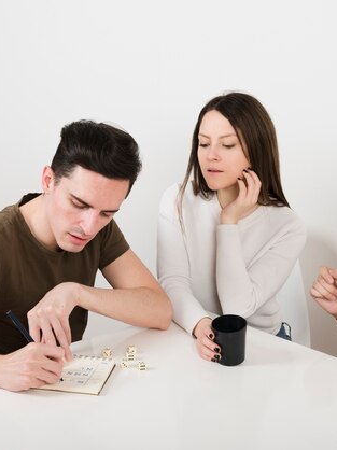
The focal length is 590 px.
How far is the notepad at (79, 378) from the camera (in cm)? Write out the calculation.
Edges: (41, 389), (116, 363)
Actual size ≈ 16.2 cm
Size in the image = sqrt((116 - 41)^2 + (389 - 363)^2) = 79 px
Depth = focal length * actual size / size in the image = 590 * 16.2 / 79 = 121.0 cm
